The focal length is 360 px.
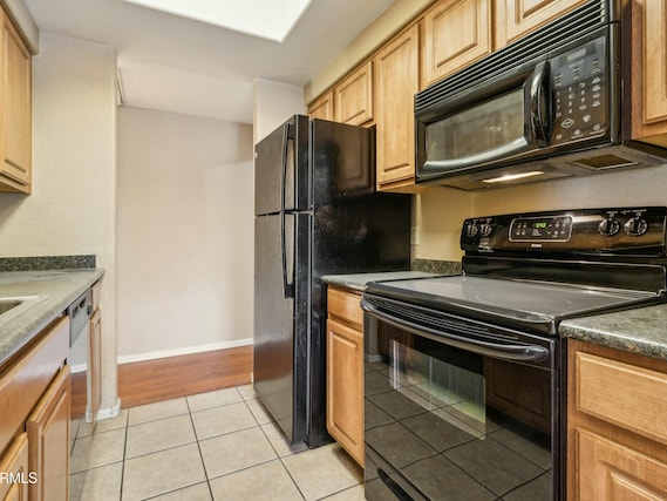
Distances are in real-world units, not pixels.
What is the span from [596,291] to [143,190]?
3.44 metres

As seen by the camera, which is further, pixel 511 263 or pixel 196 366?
pixel 196 366

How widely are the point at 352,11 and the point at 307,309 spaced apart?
1.61 meters

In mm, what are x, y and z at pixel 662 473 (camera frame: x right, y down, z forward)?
(616, 417, 689)

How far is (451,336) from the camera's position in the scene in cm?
105

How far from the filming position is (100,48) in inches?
88.4

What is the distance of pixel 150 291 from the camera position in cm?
339

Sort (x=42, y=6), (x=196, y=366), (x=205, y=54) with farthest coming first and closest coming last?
(x=196, y=366) → (x=205, y=54) → (x=42, y=6)

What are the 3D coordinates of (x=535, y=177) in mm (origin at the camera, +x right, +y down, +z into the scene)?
(825, -297, 1500)

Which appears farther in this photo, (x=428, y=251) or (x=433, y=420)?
(x=428, y=251)

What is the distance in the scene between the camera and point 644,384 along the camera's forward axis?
710 millimetres

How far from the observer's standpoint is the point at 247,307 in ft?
12.5

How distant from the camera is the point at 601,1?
1014 mm

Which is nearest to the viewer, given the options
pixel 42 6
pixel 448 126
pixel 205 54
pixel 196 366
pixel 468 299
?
pixel 468 299

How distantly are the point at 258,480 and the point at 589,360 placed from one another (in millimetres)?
1486

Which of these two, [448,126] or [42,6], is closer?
[448,126]

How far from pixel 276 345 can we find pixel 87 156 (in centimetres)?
166

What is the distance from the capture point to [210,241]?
3.63 meters

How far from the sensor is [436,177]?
159 cm

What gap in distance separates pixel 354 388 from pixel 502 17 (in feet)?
5.28

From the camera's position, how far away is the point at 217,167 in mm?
3634

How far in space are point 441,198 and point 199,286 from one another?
8.42 feet

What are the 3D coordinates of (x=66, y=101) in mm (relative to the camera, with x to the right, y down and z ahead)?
(-1624, -904, 2186)
